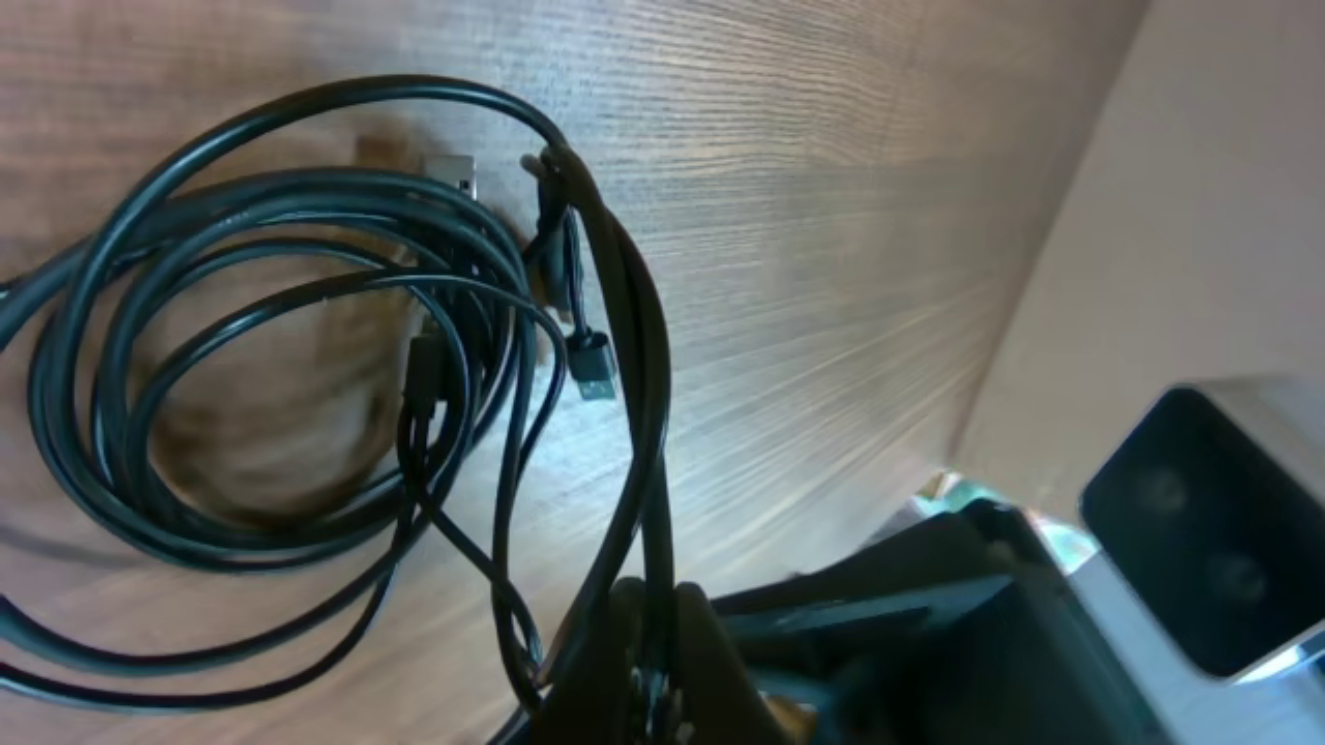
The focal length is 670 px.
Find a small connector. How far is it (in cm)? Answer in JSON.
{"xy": [591, 363], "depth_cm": 20.2}
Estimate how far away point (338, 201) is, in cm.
13.7
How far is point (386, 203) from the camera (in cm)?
14.4
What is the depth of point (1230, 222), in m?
0.607
